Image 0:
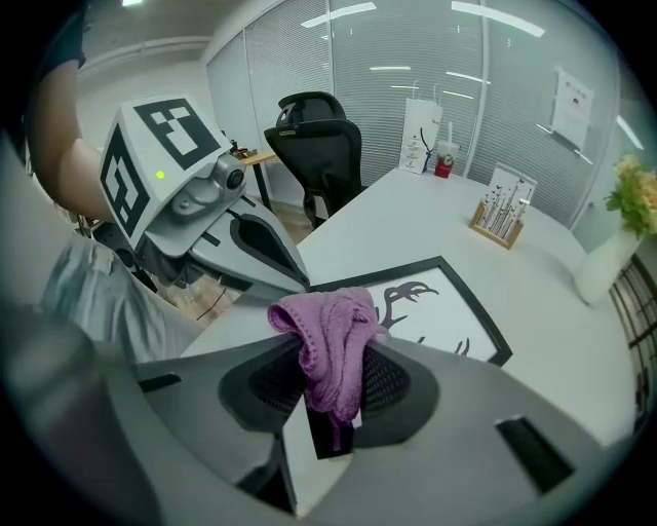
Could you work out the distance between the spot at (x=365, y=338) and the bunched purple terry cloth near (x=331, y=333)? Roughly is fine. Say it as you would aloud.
nineteen millimetres
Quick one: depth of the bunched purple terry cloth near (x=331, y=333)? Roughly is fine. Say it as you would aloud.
eighty millimetres
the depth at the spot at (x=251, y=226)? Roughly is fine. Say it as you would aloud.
one hundred thirty-eight millimetres
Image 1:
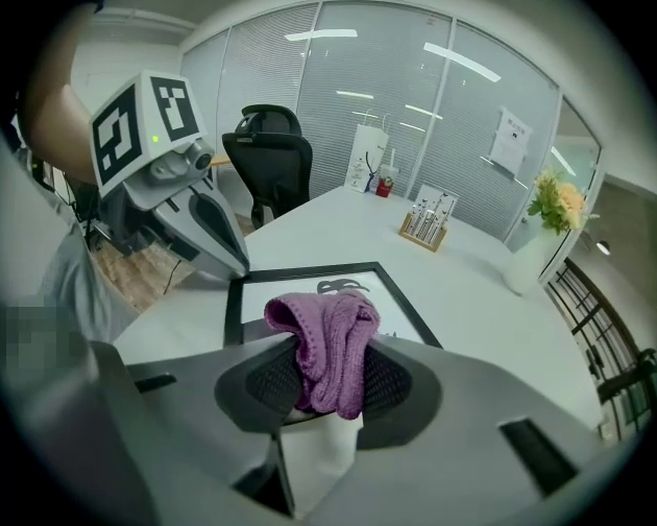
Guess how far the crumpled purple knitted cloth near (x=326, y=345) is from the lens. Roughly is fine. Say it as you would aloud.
eighty-five millimetres
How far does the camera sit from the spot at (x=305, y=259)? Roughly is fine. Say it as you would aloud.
two hundred thirty-four millimetres
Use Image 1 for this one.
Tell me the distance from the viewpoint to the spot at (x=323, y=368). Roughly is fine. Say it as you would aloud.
seventy-eight millimetres
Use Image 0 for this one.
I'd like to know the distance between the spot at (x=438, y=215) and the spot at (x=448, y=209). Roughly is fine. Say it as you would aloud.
sixty-five millimetres
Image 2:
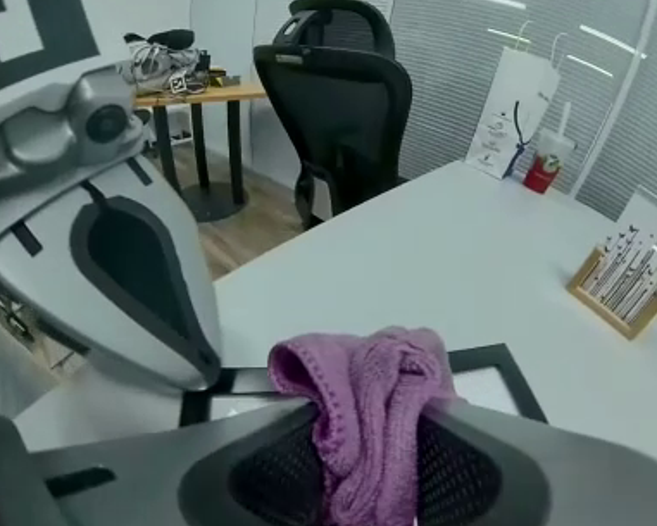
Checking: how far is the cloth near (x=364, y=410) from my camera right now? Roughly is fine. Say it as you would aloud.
seventy-five millimetres
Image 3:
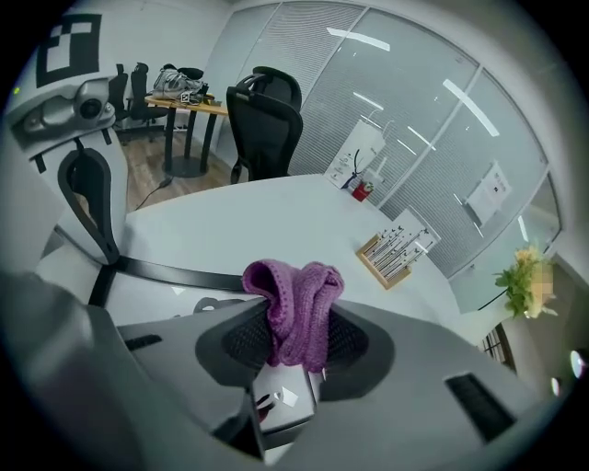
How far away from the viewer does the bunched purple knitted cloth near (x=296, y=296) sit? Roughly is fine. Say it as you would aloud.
eighty-nine millimetres
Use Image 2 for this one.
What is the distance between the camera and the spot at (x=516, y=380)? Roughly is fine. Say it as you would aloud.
one hundred thirty-six millimetres
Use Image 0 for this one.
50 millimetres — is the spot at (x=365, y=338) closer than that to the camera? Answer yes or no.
no
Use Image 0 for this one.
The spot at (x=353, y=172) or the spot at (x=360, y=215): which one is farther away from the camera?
the spot at (x=353, y=172)
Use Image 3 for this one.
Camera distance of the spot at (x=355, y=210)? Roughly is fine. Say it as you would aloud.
four hundred eighty-two millimetres
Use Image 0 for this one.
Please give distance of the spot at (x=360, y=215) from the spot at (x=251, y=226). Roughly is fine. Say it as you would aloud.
two hundred nineteen millimetres
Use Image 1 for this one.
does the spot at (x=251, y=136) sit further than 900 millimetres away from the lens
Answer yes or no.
no
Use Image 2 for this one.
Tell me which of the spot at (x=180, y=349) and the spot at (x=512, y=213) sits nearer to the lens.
the spot at (x=180, y=349)
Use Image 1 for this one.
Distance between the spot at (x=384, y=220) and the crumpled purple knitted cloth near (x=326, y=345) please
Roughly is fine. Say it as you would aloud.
four hundred twenty-five millimetres
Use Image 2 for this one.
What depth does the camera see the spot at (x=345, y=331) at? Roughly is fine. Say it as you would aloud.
one hundred seventy-five millimetres
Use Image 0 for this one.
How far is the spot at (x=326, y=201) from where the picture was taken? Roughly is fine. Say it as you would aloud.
eight hundred thirty-seven millimetres
